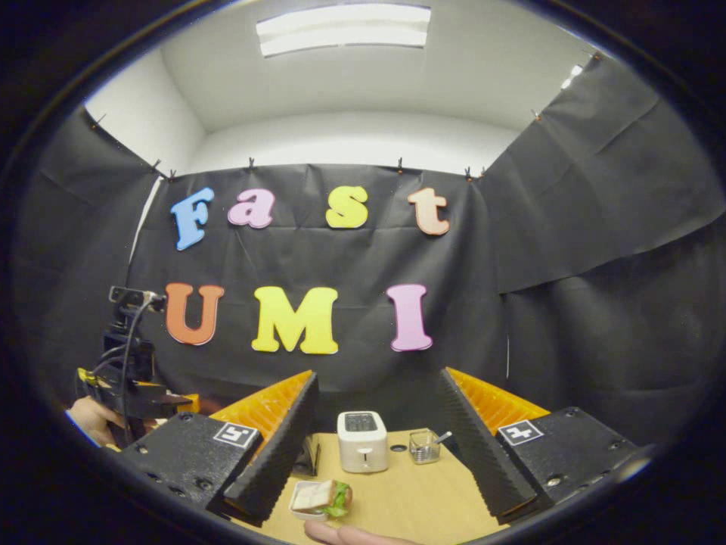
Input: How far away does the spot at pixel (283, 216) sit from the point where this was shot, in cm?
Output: Its depth is about 104.7 centimeters.
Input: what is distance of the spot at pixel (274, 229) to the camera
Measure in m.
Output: It's 1.025 meters away.
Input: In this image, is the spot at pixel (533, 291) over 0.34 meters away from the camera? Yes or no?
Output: yes
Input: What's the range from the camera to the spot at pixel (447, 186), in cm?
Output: Looks like 113.2 centimeters.
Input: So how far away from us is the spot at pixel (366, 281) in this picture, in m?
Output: Close to 0.979 meters.
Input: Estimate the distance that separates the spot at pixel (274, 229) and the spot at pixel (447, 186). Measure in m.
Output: 0.885 meters
